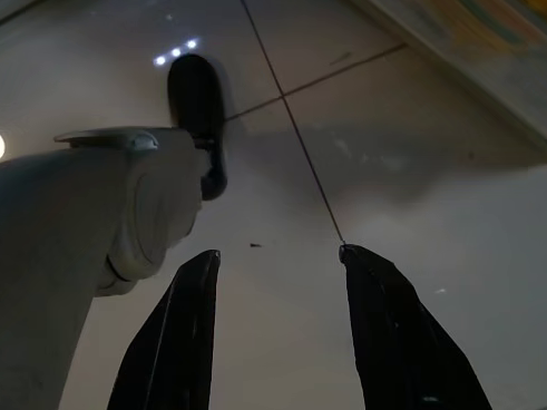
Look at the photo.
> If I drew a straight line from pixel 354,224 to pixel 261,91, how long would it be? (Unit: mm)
Roughly 223 millimetres in a straight line.
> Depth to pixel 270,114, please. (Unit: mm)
Looks like 607 millimetres.
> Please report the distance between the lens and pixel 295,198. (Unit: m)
The camera is 0.628 metres from pixel 295,198.
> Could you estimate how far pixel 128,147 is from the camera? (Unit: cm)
Looks like 26.8 centimetres.
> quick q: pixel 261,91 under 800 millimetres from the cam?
Yes
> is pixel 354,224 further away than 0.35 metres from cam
Yes
